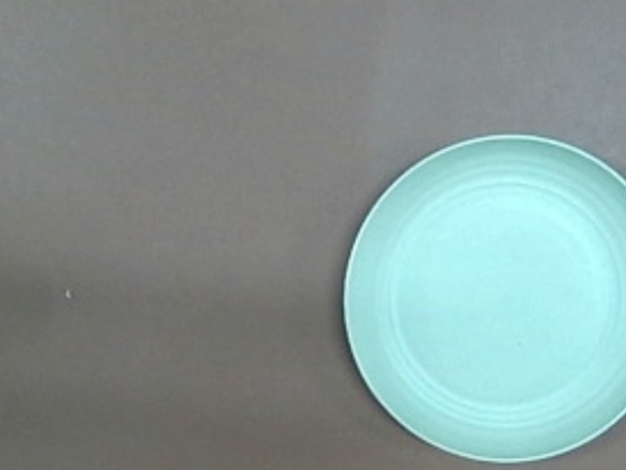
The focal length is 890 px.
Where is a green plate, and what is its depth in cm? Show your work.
Pixel: (510, 301)
Endpoints: (509, 136), (509, 461)
Size in pixels = 461 − 136 = 325 px
True size ≈ 22.5 cm
Distance = focal length × true size ÷ size in pixels = 890 × 22.5 ÷ 325 = 61.6 cm
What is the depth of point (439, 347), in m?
0.627
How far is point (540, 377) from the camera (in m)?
0.627
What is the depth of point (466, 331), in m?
0.624
